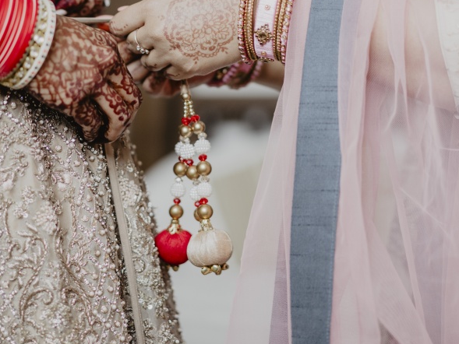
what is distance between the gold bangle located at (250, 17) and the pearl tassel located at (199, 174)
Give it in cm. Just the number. 14.2
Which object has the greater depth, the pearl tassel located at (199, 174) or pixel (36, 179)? pearl tassel located at (199, 174)
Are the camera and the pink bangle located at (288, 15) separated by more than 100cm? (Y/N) N
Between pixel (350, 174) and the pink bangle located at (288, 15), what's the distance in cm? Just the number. 12.6
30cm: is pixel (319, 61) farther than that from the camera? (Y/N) Y
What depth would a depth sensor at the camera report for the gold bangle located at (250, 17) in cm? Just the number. 57.2
